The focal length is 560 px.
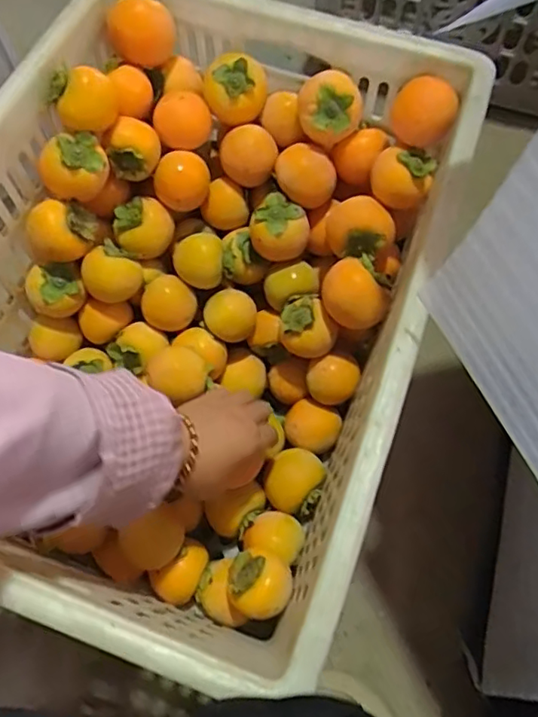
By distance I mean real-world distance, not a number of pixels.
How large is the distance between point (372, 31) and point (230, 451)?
39.4cm

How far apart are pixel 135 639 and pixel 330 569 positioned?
112 mm

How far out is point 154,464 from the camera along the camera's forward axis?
371 millimetres

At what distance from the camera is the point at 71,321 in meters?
0.574

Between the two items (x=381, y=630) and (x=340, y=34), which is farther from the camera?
(x=381, y=630)

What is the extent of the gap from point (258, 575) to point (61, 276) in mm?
331

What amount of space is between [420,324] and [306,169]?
0.243m

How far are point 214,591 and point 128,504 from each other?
191 mm

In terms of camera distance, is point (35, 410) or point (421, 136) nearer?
point (35, 410)

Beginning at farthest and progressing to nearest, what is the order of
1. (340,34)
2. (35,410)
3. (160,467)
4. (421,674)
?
(421,674) > (340,34) > (160,467) > (35,410)

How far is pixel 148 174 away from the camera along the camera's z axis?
0.549m

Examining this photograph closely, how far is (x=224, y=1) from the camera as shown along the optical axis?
1.713 ft

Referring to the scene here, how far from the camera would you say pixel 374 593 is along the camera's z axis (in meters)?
0.586

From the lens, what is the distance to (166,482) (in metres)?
0.395

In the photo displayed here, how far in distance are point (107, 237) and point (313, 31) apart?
26.7cm

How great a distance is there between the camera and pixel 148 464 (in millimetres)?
366

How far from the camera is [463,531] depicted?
61.3 centimetres

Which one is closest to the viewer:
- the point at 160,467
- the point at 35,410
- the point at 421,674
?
the point at 35,410

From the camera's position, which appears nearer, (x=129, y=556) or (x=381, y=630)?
(x=129, y=556)

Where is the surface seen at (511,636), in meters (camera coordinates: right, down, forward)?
(0.181, 0.208, 0.419)

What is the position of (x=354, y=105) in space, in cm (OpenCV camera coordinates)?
(7.8, -23.0, 51.0)

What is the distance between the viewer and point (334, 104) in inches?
20.13

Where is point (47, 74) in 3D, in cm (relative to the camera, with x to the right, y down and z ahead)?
(-19.0, -24.3, 47.9)
